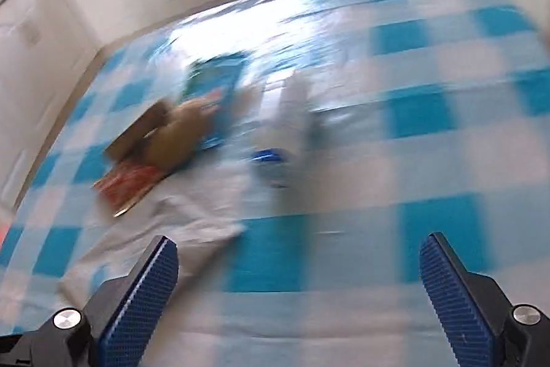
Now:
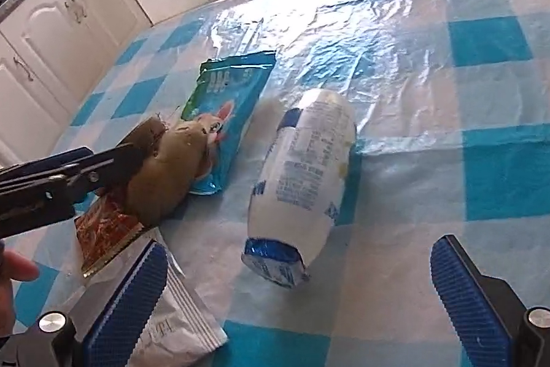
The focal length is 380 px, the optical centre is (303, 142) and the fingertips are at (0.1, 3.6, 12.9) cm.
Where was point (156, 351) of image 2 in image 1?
[191, 246]
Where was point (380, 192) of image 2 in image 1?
[333, 130]
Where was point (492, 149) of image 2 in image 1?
[410, 99]
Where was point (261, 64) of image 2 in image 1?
[236, 62]
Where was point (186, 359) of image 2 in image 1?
[214, 245]
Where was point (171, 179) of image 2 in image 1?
[180, 141]
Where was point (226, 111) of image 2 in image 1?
[216, 94]
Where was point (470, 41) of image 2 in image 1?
[393, 37]
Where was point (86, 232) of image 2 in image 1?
[110, 188]
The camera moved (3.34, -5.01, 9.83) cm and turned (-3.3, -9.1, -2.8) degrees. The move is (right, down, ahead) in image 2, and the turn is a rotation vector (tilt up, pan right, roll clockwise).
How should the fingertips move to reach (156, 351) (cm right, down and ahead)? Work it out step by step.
Same point in image 1: (191, 246)
Lens distortion: too large to triangulate
Depth by eye ~ 15.7 cm
Right of the camera ~ -7.3 cm
Down from the camera ~ 10.4 cm
Offset = (right, down, depth) - fingertips = (-7.3, 10.4, 15.7) - (0.1, 3.6, 12.9) = (-7.4, 6.8, 2.8) cm
Is that point where the fingertips would close? no
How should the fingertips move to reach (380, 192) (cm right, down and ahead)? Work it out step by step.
Same point in image 1: (333, 130)
Lens distortion: small
With the camera's turn undone = (333, 130) rotated by (3.3, 9.1, 2.8) degrees = (396, 110)
Disparity in y = 110 - 192 = -82 px
Pixels from centre = 110 - 142 = -32 px
Depth = (focal length * move down - pixels from centre * move ahead) / disparity = (380 * (-5.01) - (-32) * 9.83) / (-82) = (-1903.8 - (-314.56)) / (-82) = -1589.24 / (-82) = 19.4 cm
Right of the camera = (x - centre x) * depth / focal length = (380 - 303) * 19.4 / 380 = 3.9 cm
Down from the camera = (y - centre y) * depth / focal length = (192 - 142) * 19.4 / 380 = 2.6 cm
Offset = (right, down, depth) - fingertips = (3.9, 2.6, 19.4) - (0.1, 3.6, 12.9) = (3.8, -1.0, 6.5) cm
Is that point where the fingertips would close? no
